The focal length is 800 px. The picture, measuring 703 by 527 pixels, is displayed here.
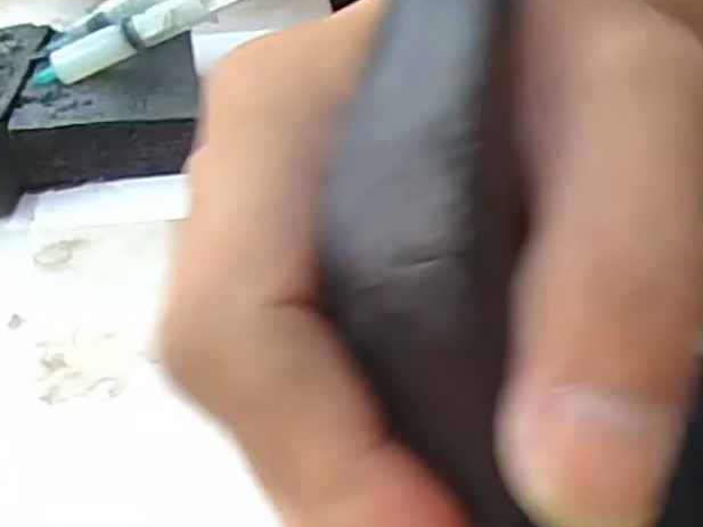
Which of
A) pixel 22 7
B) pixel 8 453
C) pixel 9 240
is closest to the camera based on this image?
pixel 8 453

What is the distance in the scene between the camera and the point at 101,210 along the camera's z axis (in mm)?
357

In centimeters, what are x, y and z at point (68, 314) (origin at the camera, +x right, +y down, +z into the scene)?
(-11.1, 2.0, 31.0)

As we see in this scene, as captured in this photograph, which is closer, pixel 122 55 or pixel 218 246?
pixel 218 246

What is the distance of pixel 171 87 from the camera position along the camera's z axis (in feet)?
1.24

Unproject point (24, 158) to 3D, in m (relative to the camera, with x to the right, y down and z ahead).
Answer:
(-0.150, -0.048, 0.361)

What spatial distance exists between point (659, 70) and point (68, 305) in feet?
0.85

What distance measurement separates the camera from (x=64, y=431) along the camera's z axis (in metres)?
0.27

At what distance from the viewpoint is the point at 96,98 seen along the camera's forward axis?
0.37 metres

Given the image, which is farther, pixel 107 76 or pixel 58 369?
pixel 107 76

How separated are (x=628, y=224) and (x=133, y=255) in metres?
0.26

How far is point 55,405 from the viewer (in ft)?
0.92

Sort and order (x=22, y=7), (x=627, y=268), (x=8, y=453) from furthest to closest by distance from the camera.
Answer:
1. (x=22, y=7)
2. (x=8, y=453)
3. (x=627, y=268)

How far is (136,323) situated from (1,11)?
1.096ft

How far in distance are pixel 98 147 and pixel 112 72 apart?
0.151 feet

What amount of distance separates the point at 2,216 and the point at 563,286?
319mm

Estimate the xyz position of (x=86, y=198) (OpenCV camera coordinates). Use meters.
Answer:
(-0.123, -0.030, 0.365)

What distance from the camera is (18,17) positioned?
0.53 metres

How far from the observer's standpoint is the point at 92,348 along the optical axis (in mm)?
297

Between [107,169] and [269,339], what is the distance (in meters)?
0.29

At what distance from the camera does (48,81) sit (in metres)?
0.38

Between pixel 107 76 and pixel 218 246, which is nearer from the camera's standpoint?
pixel 218 246

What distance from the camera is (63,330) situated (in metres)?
0.30
